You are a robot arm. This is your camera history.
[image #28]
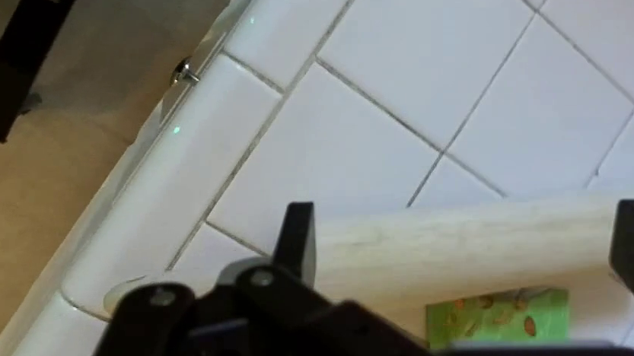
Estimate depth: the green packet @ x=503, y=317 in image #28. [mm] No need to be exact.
371
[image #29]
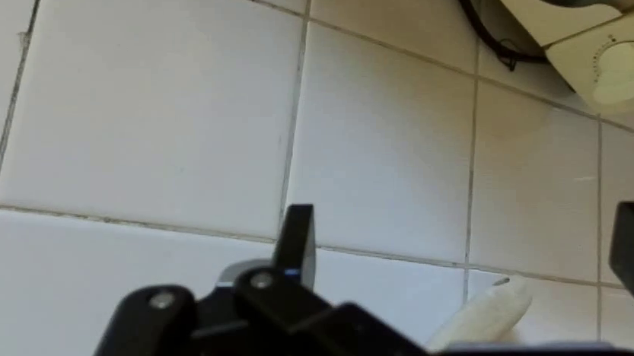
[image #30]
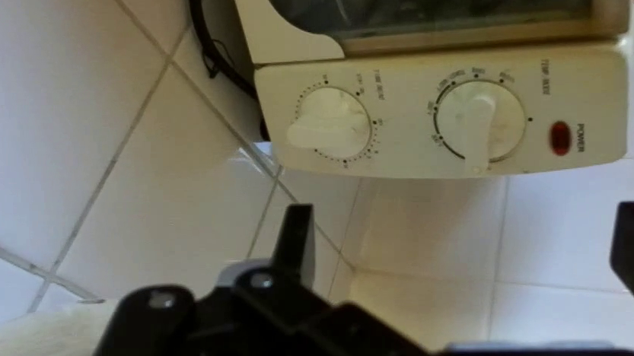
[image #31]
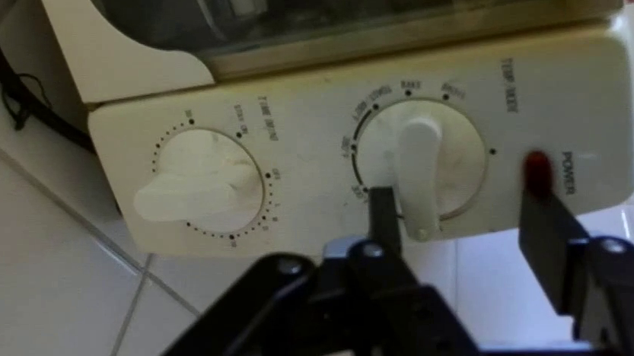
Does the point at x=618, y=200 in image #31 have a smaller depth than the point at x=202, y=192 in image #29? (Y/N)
Y
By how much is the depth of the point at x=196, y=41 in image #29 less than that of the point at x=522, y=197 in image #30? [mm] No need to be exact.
190
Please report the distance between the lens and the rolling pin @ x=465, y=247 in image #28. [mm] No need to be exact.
303
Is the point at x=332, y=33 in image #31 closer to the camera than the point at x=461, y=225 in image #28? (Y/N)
Y
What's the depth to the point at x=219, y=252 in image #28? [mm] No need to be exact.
324
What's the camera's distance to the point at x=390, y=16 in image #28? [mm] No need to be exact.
323
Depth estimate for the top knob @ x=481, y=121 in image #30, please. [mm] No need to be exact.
233
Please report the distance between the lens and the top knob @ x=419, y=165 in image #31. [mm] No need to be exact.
159
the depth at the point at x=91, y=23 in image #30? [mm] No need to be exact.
229
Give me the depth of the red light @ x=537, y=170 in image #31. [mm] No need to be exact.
158
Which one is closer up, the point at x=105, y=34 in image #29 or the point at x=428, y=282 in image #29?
point at x=105, y=34 in image #29
